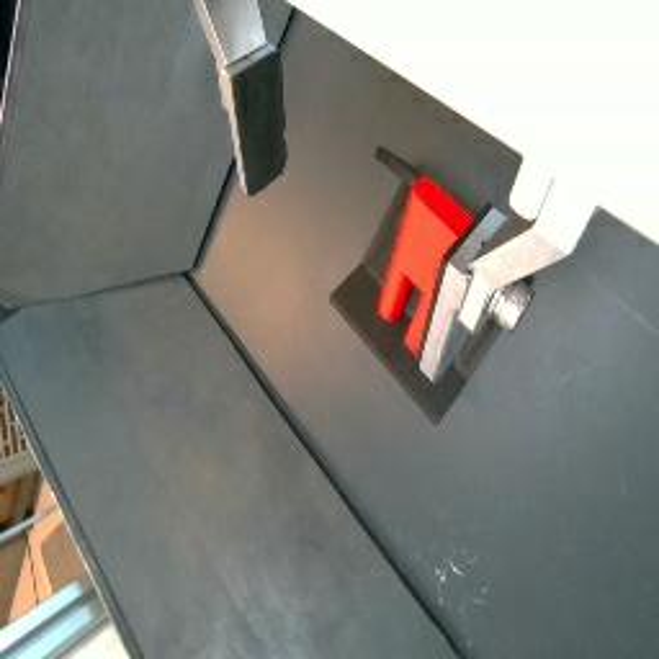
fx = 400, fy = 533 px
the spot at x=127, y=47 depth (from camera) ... 37.4 cm
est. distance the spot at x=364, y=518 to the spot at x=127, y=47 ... 40.7 cm
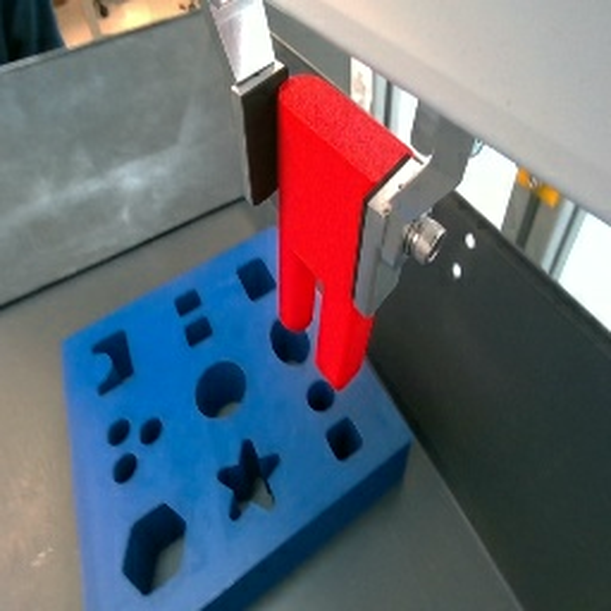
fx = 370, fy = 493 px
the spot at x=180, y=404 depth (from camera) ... 30.2 cm
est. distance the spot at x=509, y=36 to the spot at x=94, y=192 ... 52.0 cm
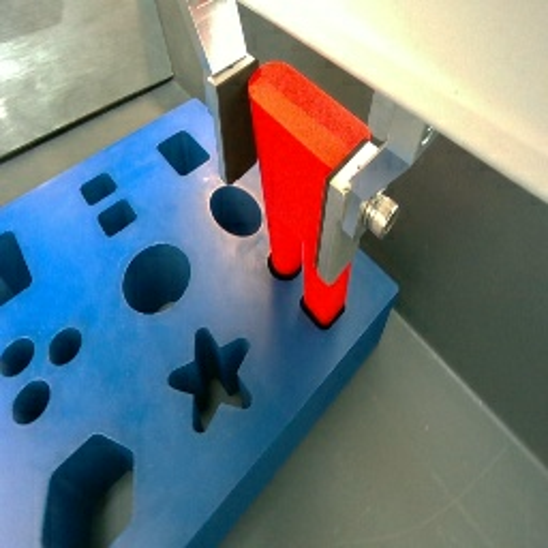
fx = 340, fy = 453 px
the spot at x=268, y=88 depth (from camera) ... 13.3 cm
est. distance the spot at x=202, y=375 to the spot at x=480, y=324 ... 18.0 cm
